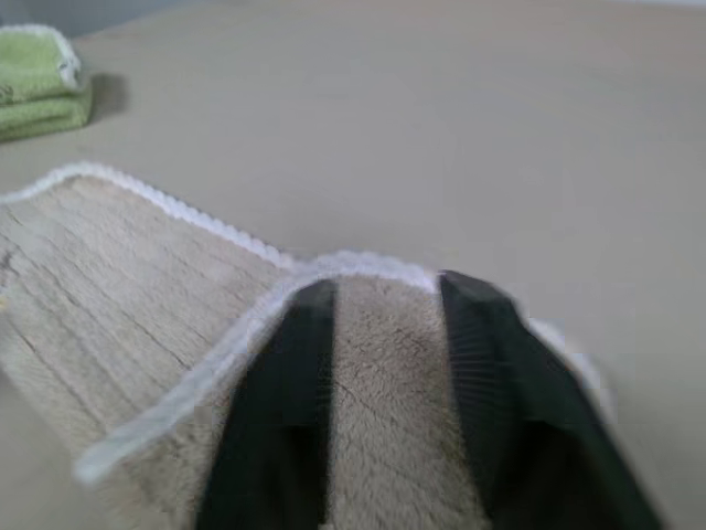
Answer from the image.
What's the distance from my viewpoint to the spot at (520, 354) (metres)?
The spot at (520, 354) sits 0.067 metres from the camera.
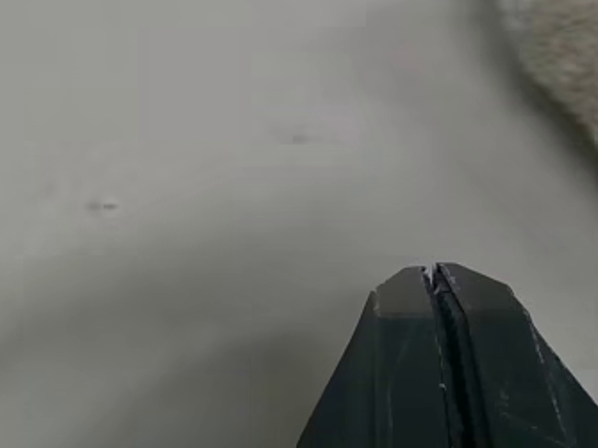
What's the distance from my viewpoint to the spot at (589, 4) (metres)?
The spot at (589, 4) sits 0.120 metres from the camera.
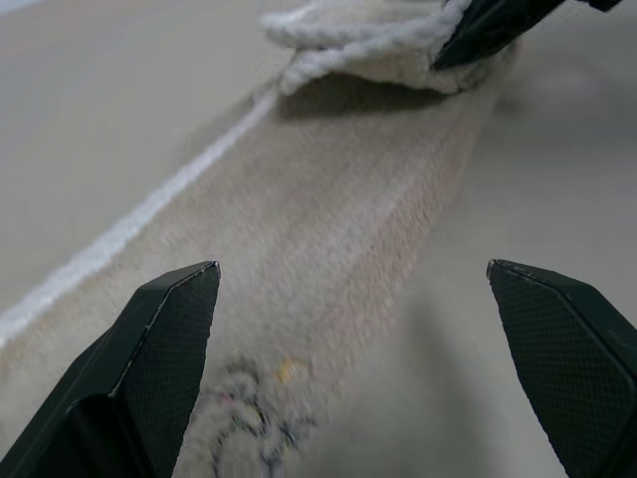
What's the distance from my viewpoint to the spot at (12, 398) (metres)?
The spot at (12, 398) sits 0.128 metres from the camera.
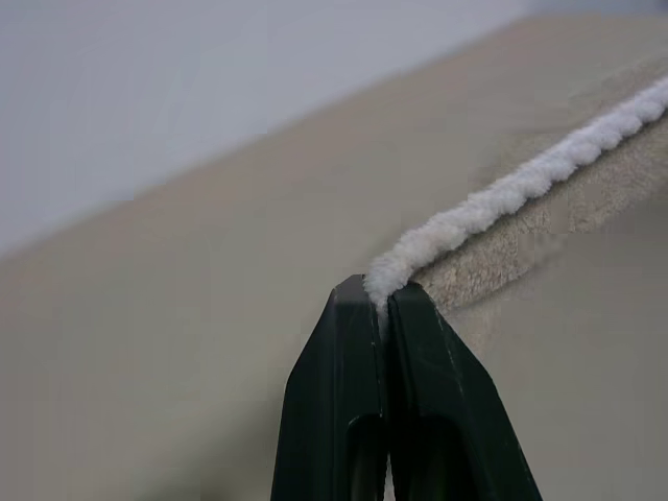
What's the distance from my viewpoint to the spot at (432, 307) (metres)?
The spot at (432, 307) sits 0.079 metres from the camera.
